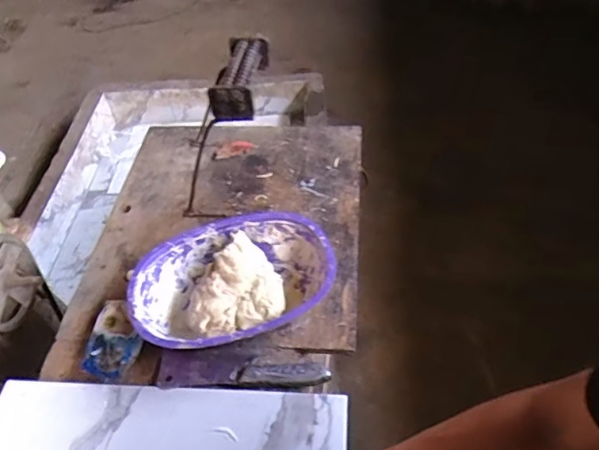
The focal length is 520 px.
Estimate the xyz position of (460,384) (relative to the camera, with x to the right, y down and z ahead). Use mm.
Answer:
(524, 518, 1679)

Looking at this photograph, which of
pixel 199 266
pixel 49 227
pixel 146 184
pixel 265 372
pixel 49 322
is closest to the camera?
pixel 265 372

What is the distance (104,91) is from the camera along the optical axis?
243.2 centimetres

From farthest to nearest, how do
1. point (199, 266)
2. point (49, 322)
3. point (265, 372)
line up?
1. point (49, 322)
2. point (199, 266)
3. point (265, 372)

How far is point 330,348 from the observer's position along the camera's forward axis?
2.504ft

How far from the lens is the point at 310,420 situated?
26.82 inches

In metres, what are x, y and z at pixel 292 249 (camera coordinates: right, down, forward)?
(-0.011, 0.042, 0.870)

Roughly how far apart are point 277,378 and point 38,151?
2.354 m

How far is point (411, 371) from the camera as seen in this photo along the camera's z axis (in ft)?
5.365

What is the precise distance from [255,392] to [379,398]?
39.92 inches

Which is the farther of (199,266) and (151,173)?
(151,173)

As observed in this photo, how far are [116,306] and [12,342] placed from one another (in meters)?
0.478

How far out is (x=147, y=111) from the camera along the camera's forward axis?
259.2 cm

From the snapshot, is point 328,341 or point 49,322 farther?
point 49,322

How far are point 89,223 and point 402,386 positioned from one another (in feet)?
4.598

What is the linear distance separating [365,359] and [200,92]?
155.1 centimetres

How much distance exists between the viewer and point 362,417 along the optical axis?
161.2 centimetres

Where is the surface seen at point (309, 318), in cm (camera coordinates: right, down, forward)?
(1.5, 14.5, 79.8)

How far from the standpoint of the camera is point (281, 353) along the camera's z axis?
0.764m

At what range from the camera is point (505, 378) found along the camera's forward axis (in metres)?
1.705

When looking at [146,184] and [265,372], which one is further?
[146,184]

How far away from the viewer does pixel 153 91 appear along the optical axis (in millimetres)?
2532

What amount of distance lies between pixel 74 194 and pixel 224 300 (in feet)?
5.546
